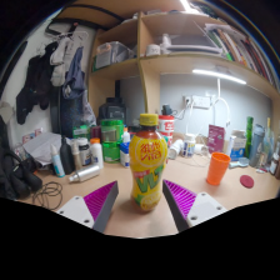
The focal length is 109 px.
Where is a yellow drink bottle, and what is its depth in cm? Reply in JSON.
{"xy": [149, 164], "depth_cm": 16.7}
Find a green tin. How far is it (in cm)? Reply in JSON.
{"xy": [110, 139], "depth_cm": 41.4}
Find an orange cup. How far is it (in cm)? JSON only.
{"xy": [219, 169], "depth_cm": 25.8}
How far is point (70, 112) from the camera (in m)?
0.492
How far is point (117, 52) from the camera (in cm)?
45.4
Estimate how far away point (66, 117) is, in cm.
49.4
